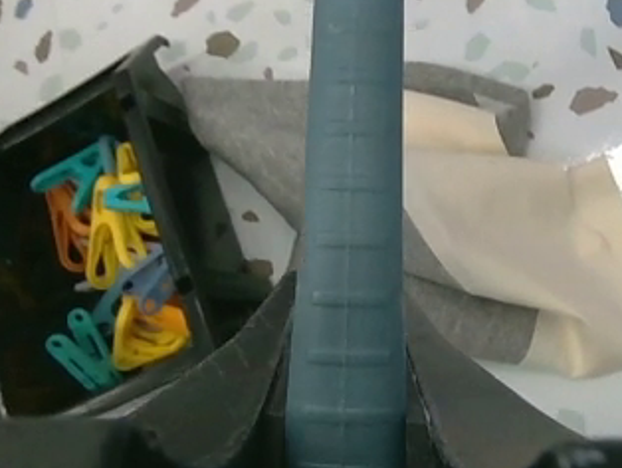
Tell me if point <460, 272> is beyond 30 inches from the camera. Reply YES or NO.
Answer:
NO
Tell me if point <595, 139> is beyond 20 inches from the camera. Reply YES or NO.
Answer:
NO
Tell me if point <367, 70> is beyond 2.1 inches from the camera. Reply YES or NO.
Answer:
YES
